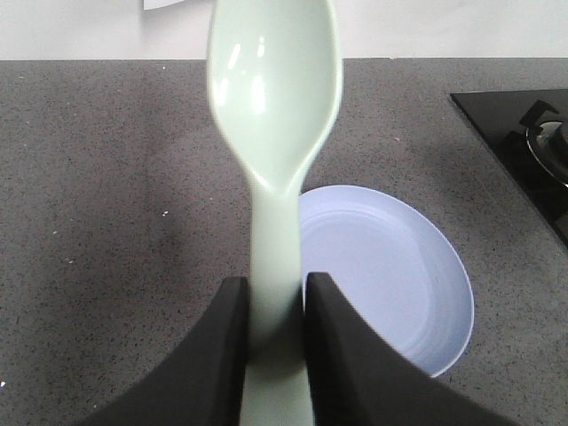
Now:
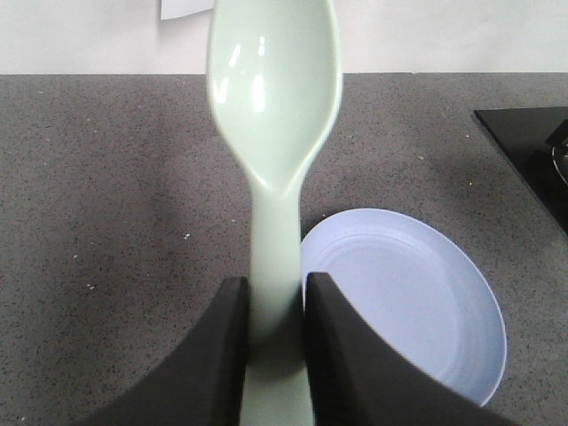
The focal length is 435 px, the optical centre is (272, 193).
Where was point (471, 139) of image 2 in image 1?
[447, 121]
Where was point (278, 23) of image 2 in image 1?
moved
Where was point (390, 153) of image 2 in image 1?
[367, 134]
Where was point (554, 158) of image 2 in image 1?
[528, 138]
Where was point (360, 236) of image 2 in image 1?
[335, 212]
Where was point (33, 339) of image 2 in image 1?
[13, 310]
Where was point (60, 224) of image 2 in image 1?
[40, 203]
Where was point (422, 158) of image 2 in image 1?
[398, 139]
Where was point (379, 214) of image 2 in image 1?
[353, 191]
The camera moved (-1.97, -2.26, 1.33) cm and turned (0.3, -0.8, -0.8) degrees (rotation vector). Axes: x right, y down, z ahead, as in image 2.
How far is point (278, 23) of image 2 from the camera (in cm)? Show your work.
In image 1: it moved, so can't triangulate
Depth ≈ 13.8 cm
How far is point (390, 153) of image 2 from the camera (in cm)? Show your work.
In image 1: (367, 134)
Lens distortion: small
Without the rotation = (367, 134) rotated by (-0.3, 0.8, 0.8) degrees = (374, 138)
Parallax in x = 374 - 390 = -16 px
Pixels from centre = 374 - 272 = 102 px
Depth = (focal length · move right - pixels from centre · move ahead) / parallax = (435 · (-1.97) - 102 · 1.33) / (-16) = (-856.95 - 135.66) / (-16) = -992.61 / (-16) = 62.0 cm
